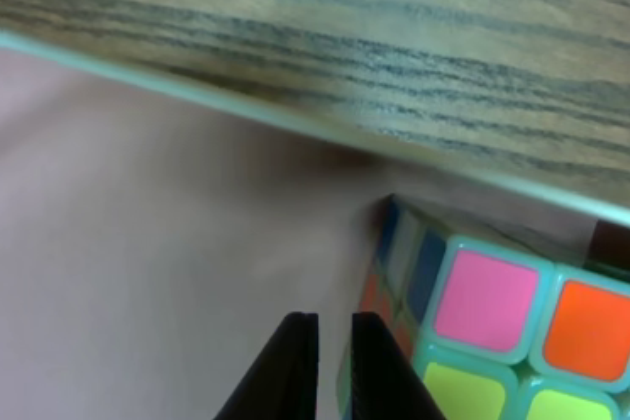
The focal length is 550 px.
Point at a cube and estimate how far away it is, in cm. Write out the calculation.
Pixel: (596, 317)
Edges: (578, 382), (611, 279)
Size in the image = sqrt((611 - 578)^2 + (382 - 279)^2) = 108 px
Actual size: about 1.8 cm
Distance = focal length * actual size / size in the image = 550 * 1.8 / 108 = 9.2 cm
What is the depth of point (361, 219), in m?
0.15
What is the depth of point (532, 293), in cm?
9.2
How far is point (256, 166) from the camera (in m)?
0.14
